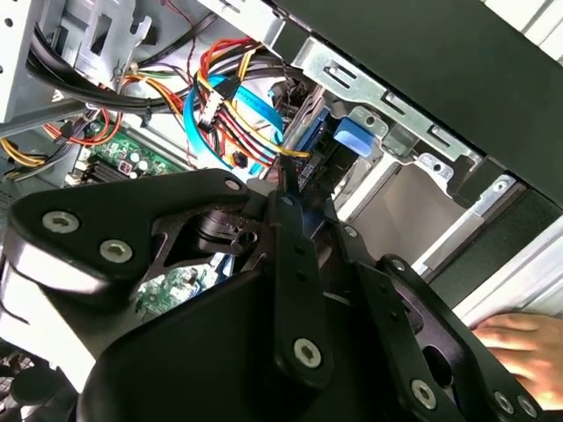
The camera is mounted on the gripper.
distance between the spot at (90, 302) and the blue rail at (311, 130) (mm): 116
depth difference (the spot at (57, 99) farther than the spot at (369, 165)) (mm): 87
distance from camera to the blue rail at (311, 130) (mm): 156
the spot at (309, 92) vs the spot at (232, 330) nearer camera: spot at (232, 330)
the spot at (90, 302) depth value (mm): 66
